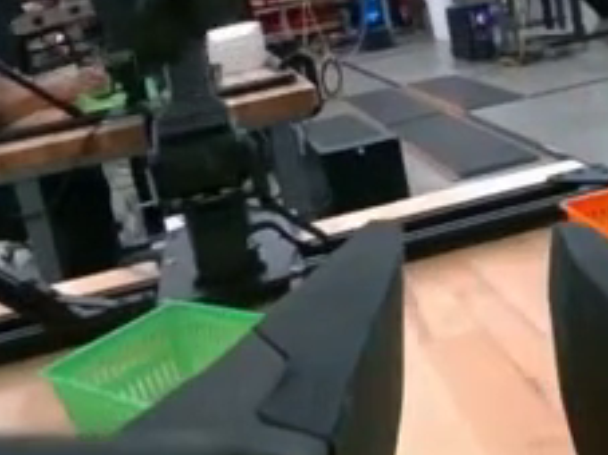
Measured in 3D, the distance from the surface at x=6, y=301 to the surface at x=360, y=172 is 196.5 centimeters.
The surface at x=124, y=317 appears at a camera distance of 76.3 centimeters.
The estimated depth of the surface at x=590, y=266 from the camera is 9.5 centimeters.
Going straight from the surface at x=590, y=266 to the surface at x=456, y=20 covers 606.9 centimeters.
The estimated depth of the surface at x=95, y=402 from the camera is 53.2 centimeters.
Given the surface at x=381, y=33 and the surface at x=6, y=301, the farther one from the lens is the surface at x=381, y=33.
